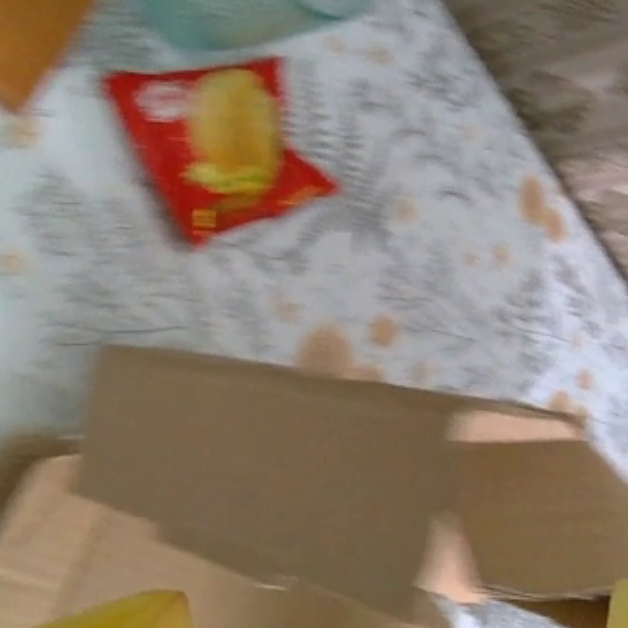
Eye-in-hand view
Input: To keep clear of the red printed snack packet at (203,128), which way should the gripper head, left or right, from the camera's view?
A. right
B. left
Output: A.
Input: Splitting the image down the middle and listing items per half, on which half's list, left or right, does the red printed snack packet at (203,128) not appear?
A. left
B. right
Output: B.
